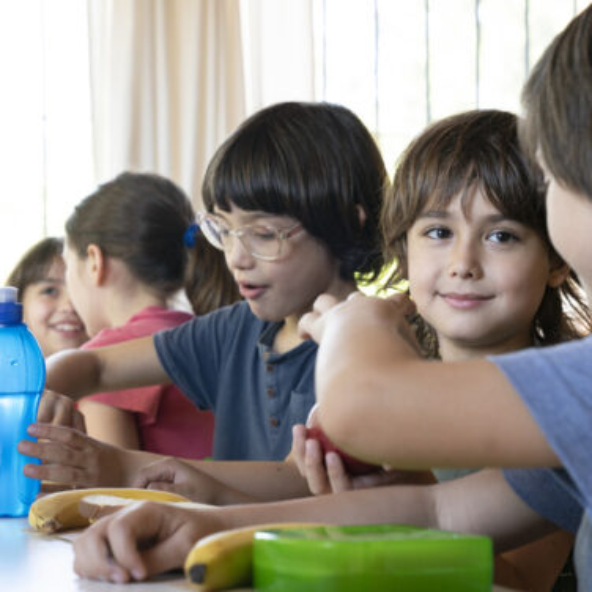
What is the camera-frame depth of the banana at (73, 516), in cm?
102.9
